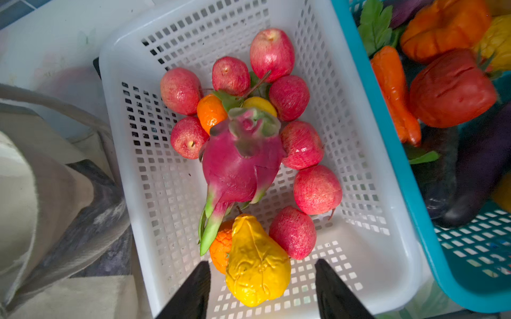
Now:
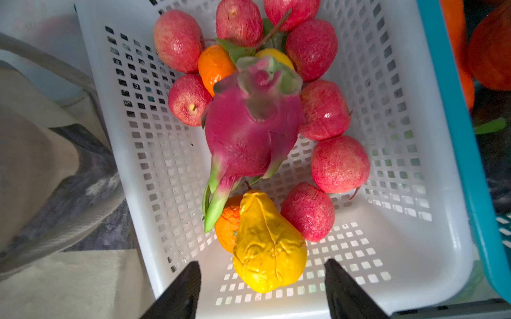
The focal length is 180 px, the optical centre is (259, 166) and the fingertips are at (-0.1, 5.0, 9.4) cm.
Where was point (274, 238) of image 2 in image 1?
[261, 255]
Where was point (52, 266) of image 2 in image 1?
[58, 292]
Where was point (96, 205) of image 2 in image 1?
[102, 233]
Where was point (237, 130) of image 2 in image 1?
[228, 165]
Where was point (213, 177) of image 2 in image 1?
[208, 204]
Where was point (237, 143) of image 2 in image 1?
[228, 175]
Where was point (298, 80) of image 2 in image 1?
[277, 125]
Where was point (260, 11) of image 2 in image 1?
[248, 67]
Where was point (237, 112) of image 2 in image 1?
[228, 150]
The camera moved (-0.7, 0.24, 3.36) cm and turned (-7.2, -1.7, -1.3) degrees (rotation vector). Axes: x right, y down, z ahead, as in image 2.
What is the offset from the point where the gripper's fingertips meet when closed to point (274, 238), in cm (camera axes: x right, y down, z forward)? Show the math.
Same point in image 1: (261, 255)
Lens distortion: small
Without the rotation = (261, 255) rotated by (7.2, 1.7, 1.3) degrees = (264, 228)
Shift in x = 264 − 274 = -10 px
Pixels from centre = 264 − 259 = 5 px
Depth = (focal length × move right − pixels from centre × move ahead) / shift = (180 × (-0.7) − 5 × 3.36) / (-10) = (-126 − 16.8) / (-10) = -142.8 / (-10) = 14.3 cm
Right of the camera ≈ 1.1 cm
Down from the camera ≈ 5.3 cm
Offset = (right, down, depth) − fingertips = (1.1, 5.3, 14.3) − (-0.1, 5.0, 9.4) = (1.2, 0.3, 4.9) cm
Would the fingertips close on that exact spot? no
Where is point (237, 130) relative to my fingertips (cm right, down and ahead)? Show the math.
Same point in image 1: (228, 165)
Lens distortion: small, but non-square pixels can throw off triangulation
Estimated depth ≈ 14.0 cm
Right of the camera ≈ -1.8 cm
Down from the camera ≈ -2.6 cm
Offset = (right, down, depth) − fingertips = (-1.8, -2.6, 14.0) − (-0.1, 5.0, 9.4) = (-1.7, -7.6, 4.6) cm
Would the fingertips close on that exact spot? no
